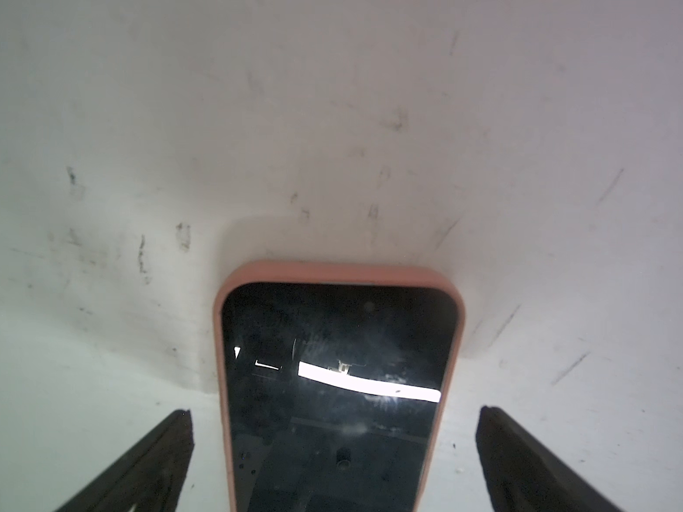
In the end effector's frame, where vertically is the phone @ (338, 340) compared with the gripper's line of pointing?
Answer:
0.025 m up
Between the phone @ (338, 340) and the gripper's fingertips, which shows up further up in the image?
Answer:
the phone @ (338, 340)
